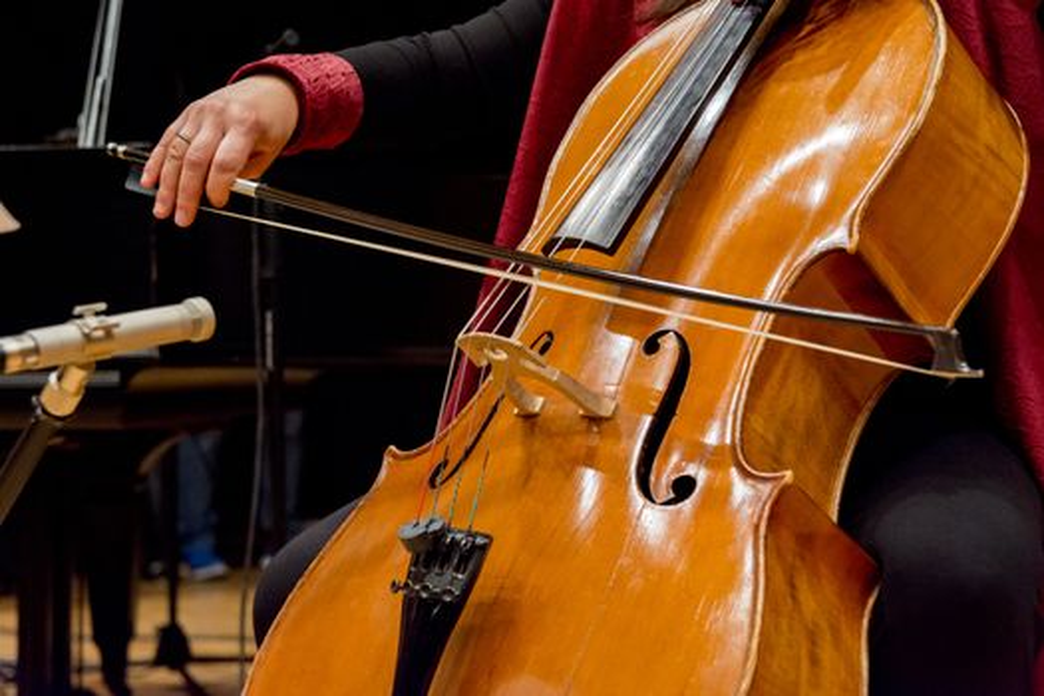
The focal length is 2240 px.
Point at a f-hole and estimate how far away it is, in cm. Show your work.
Position in the image: (665, 420)
Opposite edges: (661, 504), (671, 329)
Size in pixels = √((671 − 661)² + (504 − 329)²) = 175 px
Physical size ≈ 13.3 cm
Depth = focal length × physical size / size in pixels = 2240 × 13.3 / 175 = 170.2 cm
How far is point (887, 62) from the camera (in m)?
1.869
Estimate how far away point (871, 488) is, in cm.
185.3
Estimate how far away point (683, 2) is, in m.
2.119
